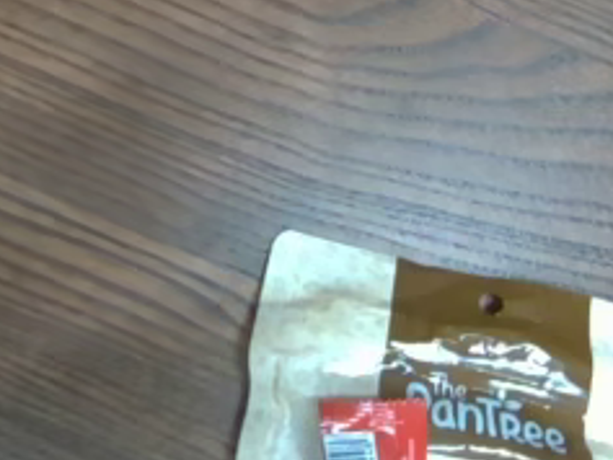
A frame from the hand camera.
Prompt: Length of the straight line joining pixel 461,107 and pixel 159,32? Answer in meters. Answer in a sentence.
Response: In the real scene, pixel 461,107 and pixel 159,32 are separated by 0.113 meters, point to point.

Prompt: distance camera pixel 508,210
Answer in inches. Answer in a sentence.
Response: Pixel 508,210 lies at roughly 12.2 inches from the camera.

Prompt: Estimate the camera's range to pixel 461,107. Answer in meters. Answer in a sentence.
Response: The distance from the camera to pixel 461,107 is 0.309 meters.

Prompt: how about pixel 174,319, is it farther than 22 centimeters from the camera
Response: Yes.

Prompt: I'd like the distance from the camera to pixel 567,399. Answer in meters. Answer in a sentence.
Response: Pixel 567,399 sits 0.290 meters from the camera.

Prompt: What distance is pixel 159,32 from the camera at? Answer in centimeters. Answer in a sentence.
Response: Pixel 159,32 lies at roughly 29.6 centimeters from the camera.

